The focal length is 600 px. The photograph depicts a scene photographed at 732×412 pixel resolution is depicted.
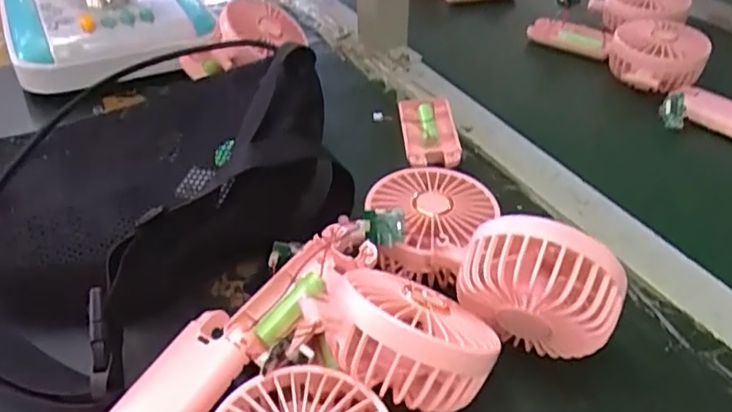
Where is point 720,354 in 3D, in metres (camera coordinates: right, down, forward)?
(0.205, 0.086, 0.349)

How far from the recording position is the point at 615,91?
57.6 centimetres

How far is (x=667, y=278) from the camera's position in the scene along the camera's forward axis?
1.262ft

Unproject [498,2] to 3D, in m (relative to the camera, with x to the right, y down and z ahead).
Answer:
(0.147, -0.226, 0.673)

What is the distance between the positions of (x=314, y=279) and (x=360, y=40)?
12.85 inches

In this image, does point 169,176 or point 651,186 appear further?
point 651,186

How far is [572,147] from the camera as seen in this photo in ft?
1.894

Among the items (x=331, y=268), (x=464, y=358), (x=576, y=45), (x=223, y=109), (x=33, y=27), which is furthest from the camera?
(x=33, y=27)

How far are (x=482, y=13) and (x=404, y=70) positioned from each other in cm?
14.7

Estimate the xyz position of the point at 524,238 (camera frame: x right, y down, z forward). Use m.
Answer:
(0.080, 0.016, 0.306)

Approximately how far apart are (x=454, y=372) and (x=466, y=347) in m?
0.013

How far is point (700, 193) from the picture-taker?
53.8 cm

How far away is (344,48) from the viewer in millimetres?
601

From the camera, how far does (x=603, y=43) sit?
59.5 cm

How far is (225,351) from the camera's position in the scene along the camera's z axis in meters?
0.315

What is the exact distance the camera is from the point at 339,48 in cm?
60.4

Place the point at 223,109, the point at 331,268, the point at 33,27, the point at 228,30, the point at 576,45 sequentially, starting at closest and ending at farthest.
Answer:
the point at 331,268 → the point at 223,109 → the point at 228,30 → the point at 576,45 → the point at 33,27

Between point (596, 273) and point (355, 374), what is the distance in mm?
129

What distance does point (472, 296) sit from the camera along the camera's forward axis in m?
0.328

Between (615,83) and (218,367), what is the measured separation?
1.511 feet

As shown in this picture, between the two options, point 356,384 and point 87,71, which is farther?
point 87,71

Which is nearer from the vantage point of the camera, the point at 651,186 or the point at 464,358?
the point at 464,358

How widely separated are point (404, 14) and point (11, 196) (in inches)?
14.72
